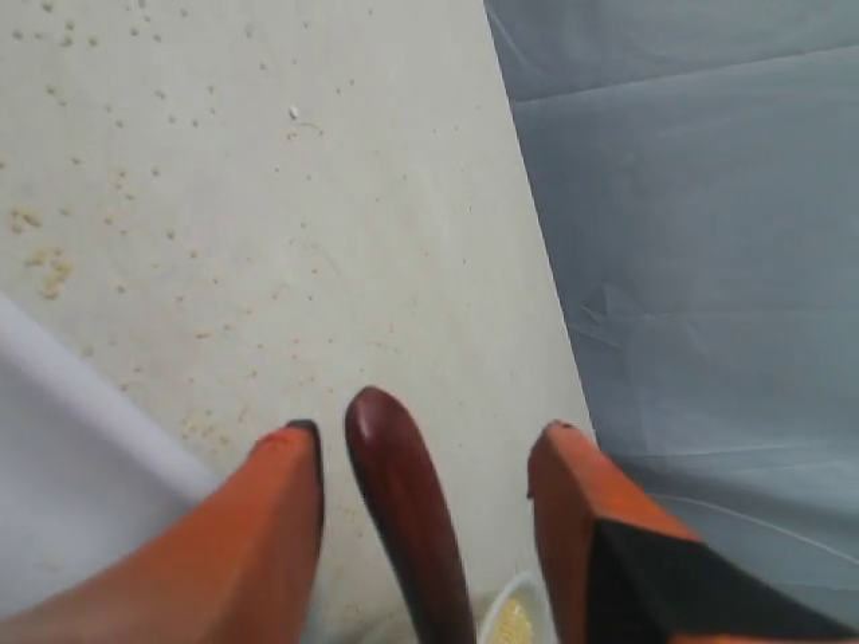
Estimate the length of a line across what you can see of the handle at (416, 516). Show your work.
Real span: about 1.3 cm
Edge pixels: (377, 532), (447, 504)
Apparent span = sqrt((447 - 377)^2 + (532 - 504)^2) = 75 px
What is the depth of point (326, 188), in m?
0.200
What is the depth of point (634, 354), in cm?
68.0
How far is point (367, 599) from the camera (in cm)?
21.3
